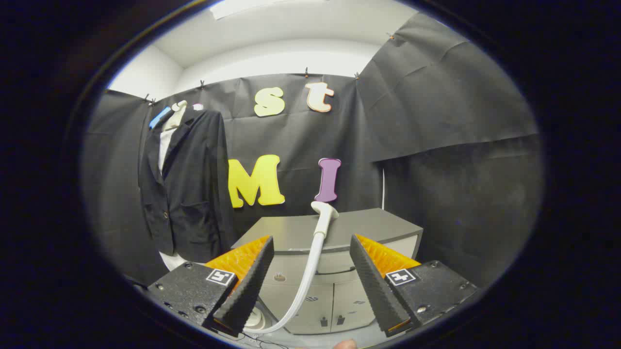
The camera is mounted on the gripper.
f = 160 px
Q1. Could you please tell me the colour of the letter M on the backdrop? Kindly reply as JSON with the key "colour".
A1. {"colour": "yellow"}

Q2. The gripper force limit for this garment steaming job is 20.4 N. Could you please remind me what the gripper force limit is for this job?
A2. It is 20.4 N.

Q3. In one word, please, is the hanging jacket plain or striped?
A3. Plain

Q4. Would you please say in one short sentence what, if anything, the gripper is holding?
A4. The gripper is not holding anything.

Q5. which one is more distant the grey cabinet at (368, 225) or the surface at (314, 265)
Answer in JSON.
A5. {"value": "grey cabinet at (368, 225)"}

